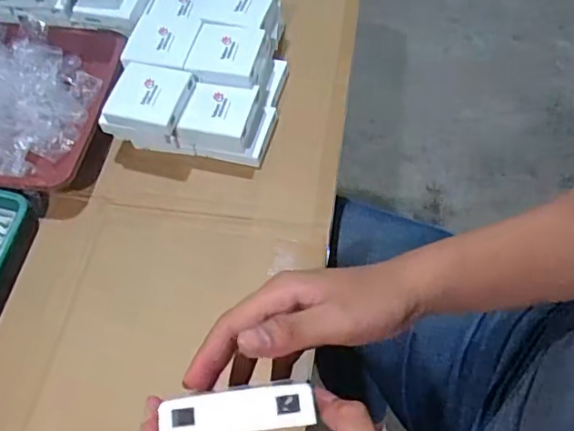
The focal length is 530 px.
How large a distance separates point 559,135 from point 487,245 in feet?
4.915

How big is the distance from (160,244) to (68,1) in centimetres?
36.1

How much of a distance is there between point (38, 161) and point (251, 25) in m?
0.321

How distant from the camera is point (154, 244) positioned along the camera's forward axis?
62.1 centimetres

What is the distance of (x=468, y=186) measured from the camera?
1.521 metres

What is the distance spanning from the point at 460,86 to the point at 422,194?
65.4 centimetres

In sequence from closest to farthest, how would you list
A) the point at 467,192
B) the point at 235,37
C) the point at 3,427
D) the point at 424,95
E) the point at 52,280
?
the point at 3,427, the point at 52,280, the point at 235,37, the point at 467,192, the point at 424,95

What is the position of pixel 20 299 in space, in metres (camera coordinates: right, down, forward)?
(-0.288, 0.090, 0.571)

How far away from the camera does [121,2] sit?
69.7cm

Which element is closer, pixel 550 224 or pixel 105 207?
pixel 550 224

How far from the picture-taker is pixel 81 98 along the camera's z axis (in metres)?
0.710

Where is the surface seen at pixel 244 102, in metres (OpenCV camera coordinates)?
(-0.052, -0.138, 0.644)

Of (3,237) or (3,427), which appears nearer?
(3,427)

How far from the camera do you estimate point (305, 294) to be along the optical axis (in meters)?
0.351

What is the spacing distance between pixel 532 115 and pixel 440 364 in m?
1.367

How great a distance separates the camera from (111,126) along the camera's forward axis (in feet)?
2.082

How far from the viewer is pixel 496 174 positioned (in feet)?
5.044

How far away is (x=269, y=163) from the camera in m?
0.933

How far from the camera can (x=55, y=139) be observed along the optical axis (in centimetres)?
68.0

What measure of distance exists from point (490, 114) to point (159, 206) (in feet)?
4.261

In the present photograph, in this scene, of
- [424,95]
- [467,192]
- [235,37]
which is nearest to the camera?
[235,37]

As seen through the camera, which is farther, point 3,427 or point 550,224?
point 3,427

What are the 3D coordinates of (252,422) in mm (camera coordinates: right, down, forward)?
(-19, 111, 294)
